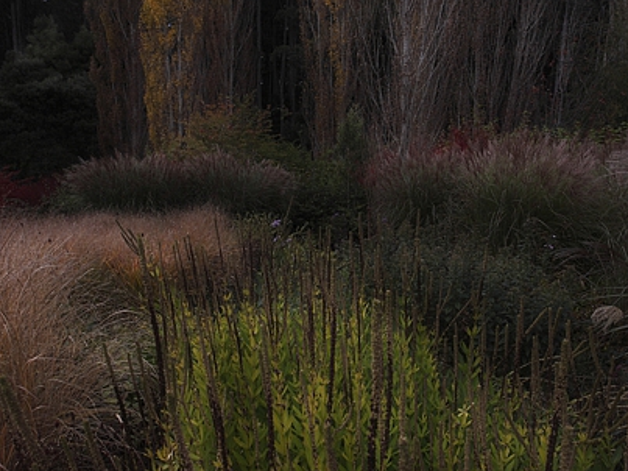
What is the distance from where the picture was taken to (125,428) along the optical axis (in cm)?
139

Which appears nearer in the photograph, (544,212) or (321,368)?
(321,368)

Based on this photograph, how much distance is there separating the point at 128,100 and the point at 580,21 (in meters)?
13.9

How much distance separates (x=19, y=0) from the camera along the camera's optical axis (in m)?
23.2

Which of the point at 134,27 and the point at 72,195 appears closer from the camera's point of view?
the point at 72,195

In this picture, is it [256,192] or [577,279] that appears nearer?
[577,279]

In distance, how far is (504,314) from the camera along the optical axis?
9.92ft

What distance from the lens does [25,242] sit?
4.35m

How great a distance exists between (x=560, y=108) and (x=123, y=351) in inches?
485

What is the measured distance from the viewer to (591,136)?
9.02m

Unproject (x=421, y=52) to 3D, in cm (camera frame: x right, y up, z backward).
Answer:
(163, 276, -834)

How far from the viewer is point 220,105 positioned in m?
15.5

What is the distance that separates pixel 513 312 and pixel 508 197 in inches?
78.5

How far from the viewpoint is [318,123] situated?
15.2 m

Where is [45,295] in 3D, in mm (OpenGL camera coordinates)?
(-1436, -323, -3032)

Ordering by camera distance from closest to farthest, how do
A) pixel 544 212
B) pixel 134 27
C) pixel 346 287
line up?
1. pixel 346 287
2. pixel 544 212
3. pixel 134 27

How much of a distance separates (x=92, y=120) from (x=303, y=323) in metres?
19.4

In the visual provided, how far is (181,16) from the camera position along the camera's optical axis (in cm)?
1501

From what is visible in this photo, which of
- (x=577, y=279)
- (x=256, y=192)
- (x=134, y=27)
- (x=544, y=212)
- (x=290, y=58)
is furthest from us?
(x=290, y=58)

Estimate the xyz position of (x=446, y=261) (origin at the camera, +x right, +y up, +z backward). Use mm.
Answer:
(866, -168, -3589)

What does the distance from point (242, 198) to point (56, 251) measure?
4.35m

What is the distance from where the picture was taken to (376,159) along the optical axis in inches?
323

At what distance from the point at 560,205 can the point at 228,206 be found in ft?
15.5
